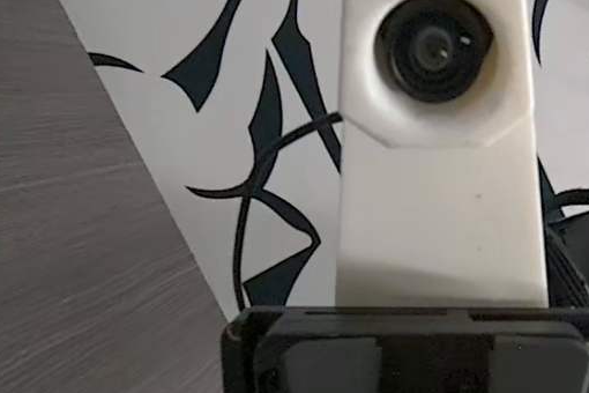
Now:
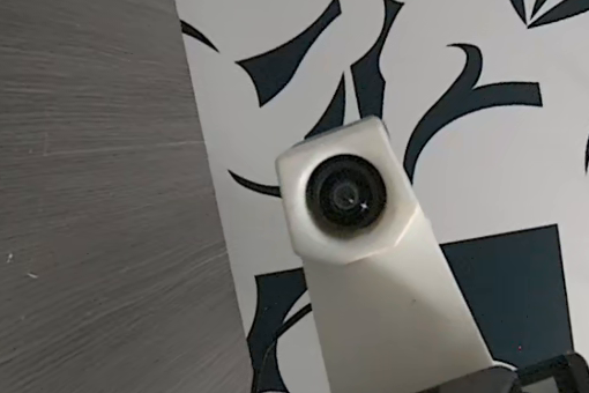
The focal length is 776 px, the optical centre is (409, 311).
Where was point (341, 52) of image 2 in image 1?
[258, 29]
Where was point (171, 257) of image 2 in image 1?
[123, 279]
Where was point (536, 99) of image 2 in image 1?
hidden
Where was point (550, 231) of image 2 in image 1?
hidden
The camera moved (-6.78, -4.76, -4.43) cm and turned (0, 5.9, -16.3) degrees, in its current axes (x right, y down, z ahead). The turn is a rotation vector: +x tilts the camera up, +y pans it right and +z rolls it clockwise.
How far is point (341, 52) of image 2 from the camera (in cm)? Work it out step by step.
Same point in image 1: (258, 29)
Lens distortion: small, but non-square pixels can throw off triangulation
Estimated depth ≈ 70.2 cm
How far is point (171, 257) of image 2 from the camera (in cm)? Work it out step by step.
Same point in image 1: (123, 279)
Lens distortion: small
With the camera's turn undone = (123, 279) rotated by (0, -5.9, 16.3) degrees = (51, 184)
Parallax in x = 51 - 171 = -120 px
Pixels from centre = 51 - 409 = -358 px
Depth = (focal length * move right - pixels from centre * move ahead) / parallax = (776 * (-6.78) - (-358) * (-4.43)) / (-120) = (-5261.28 - 1585.94) / (-120) = -6847.22 / (-120) = 57.1 cm
